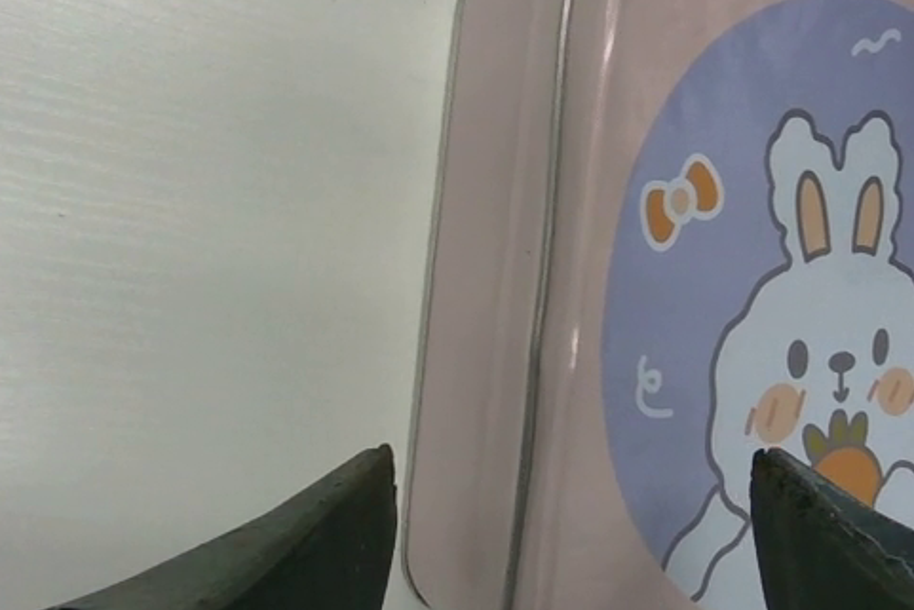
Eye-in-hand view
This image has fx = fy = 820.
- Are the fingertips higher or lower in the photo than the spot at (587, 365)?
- lower
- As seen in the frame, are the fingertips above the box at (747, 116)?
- no
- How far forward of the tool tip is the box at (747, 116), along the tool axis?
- approximately 8.5 cm
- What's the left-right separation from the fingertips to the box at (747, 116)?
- 4.1 cm right
